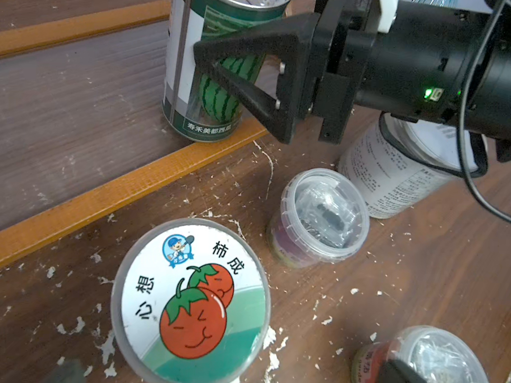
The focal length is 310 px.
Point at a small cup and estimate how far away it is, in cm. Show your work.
Pixel: (319, 226)
Endpoints: (310, 170), (323, 261)
Size in the image = sqrt((323 - 310)^2 + (261 - 170)^2) = 92 px
Real size: about 6.7 cm
Distance = focal length * real size / size in the image = 310 * 6.7 / 92 = 22.6 cm
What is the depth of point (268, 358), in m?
0.237
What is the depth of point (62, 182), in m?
0.248
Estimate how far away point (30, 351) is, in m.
0.200
